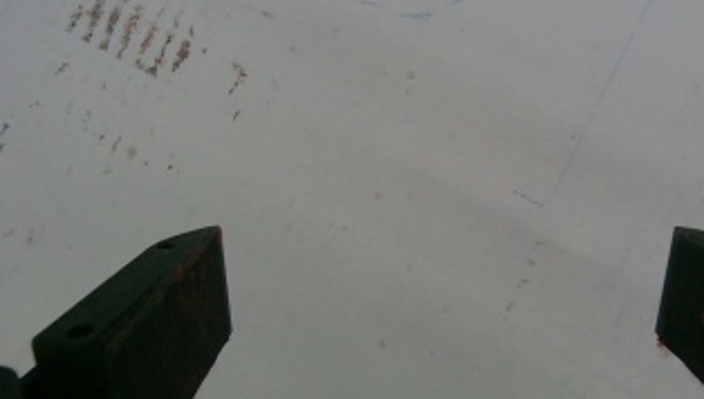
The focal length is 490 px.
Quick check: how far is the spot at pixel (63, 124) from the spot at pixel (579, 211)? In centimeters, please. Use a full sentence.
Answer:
Measured point to point, the spot at pixel (63, 124) and the spot at pixel (579, 211) are 27.3 cm apart.
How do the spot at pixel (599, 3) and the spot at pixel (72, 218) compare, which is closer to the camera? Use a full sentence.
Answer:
For the spot at pixel (599, 3) versus the spot at pixel (72, 218), closer to the camera is the spot at pixel (599, 3).
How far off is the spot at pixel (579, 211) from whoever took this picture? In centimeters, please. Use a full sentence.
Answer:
The range from the camera to the spot at pixel (579, 211) is 21.1 cm.
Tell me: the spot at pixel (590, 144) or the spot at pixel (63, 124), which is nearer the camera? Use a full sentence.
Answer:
When the spot at pixel (590, 144) and the spot at pixel (63, 124) are compared by distance to the camera, the closer is the spot at pixel (590, 144).
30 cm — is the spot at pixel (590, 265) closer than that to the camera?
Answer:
Yes
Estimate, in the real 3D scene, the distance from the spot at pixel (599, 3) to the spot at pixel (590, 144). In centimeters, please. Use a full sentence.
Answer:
The vector from the spot at pixel (599, 3) to the spot at pixel (590, 144) has a length of 6.9 cm.
